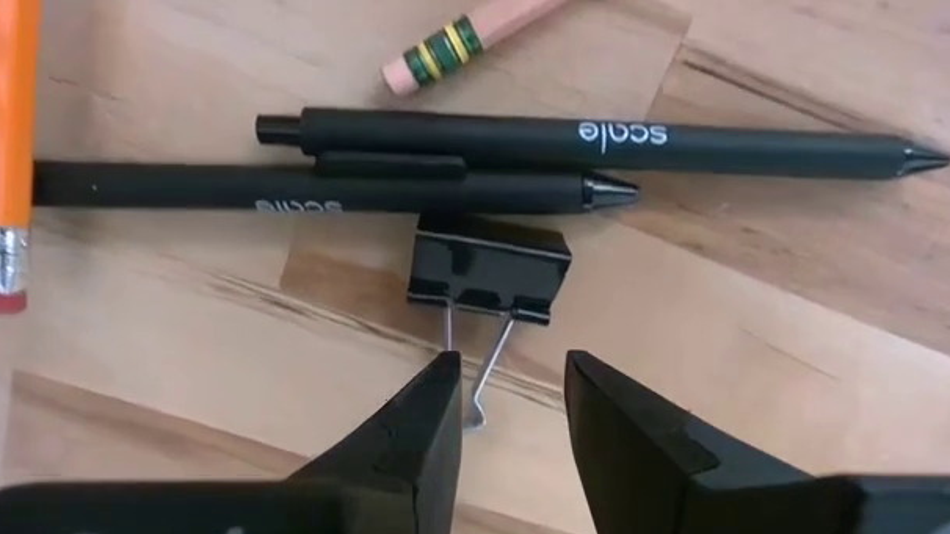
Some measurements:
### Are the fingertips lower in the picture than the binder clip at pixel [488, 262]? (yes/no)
yes

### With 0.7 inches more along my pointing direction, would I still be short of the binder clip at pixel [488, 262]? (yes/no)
no

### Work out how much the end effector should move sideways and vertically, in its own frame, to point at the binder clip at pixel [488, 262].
0.3 inches to the left, then 0.9 inches up

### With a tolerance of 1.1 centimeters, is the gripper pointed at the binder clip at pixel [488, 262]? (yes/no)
no

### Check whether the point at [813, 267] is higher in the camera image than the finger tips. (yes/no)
yes

